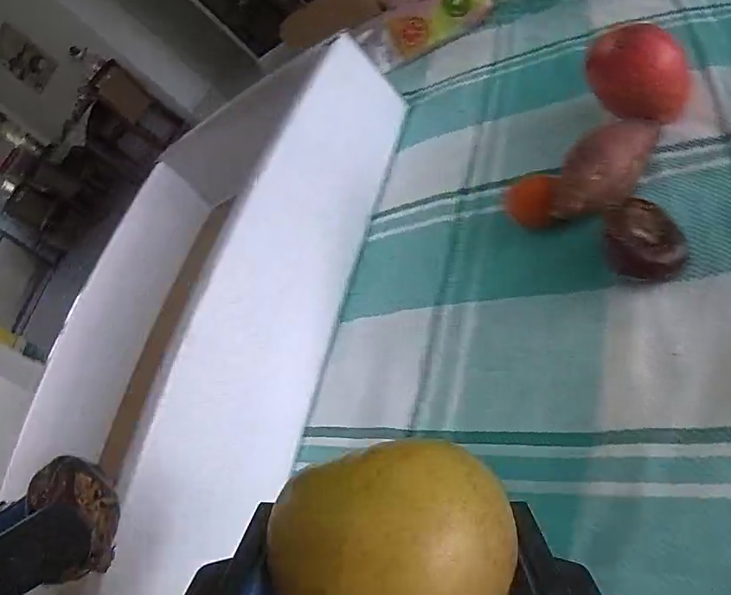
[INFO] the yellow pear seen at [393, 559] distance to camera: 74 mm
[INFO] point [620, 236] depth: 225 mm
[INFO] dist point [475, 527] to the yellow pear seen at [393, 559]: 15 mm
[INFO] farthest of point [475, 527] and point [390, 61]: point [390, 61]
[INFO] point [212, 123] depth from viewpoint: 543 mm
